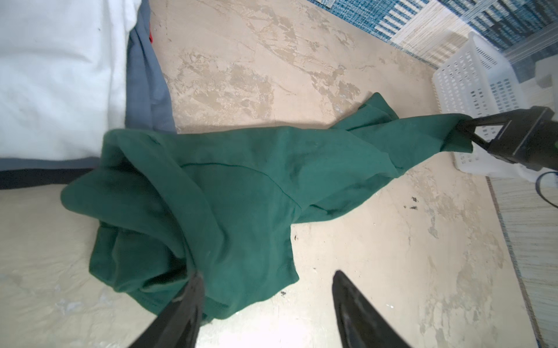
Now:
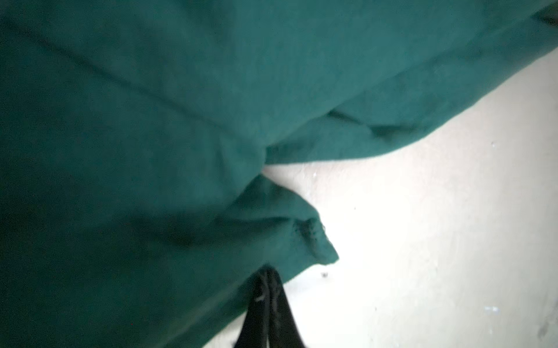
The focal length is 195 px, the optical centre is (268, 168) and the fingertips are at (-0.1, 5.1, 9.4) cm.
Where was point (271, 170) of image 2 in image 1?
[292, 225]
